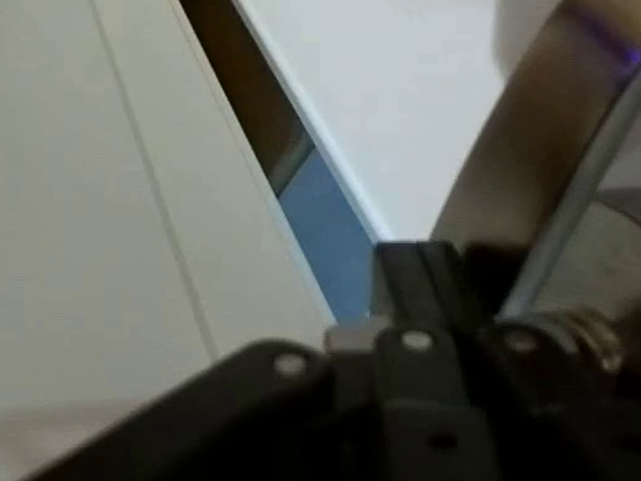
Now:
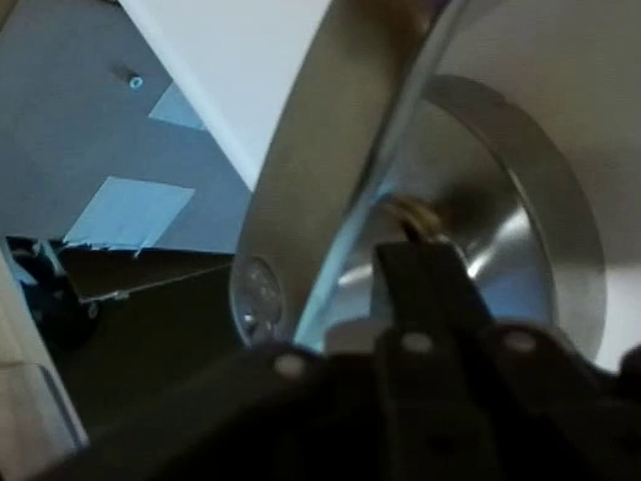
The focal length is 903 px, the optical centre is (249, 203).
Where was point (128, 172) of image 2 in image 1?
hidden
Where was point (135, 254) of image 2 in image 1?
hidden
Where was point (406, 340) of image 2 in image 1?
on the gripper
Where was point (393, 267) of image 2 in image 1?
on the gripper
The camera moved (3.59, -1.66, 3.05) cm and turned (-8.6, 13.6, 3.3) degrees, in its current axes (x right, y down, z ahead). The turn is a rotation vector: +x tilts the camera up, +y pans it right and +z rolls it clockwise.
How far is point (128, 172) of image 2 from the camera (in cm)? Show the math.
Match in image 1: hidden, so can't triangulate
Depth ~ 52.9 cm
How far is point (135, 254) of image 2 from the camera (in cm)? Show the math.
Match in image 1: hidden, so can't triangulate
Depth ~ 59.6 cm
